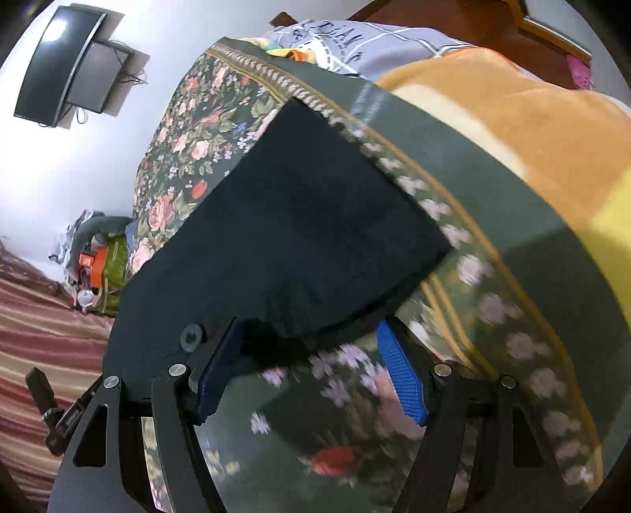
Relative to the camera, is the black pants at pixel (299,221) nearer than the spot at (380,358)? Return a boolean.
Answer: False
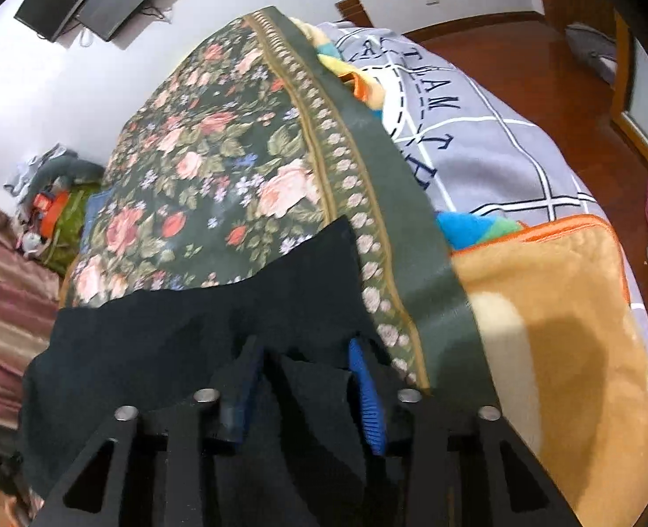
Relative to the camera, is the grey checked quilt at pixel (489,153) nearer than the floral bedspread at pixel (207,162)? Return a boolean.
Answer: True
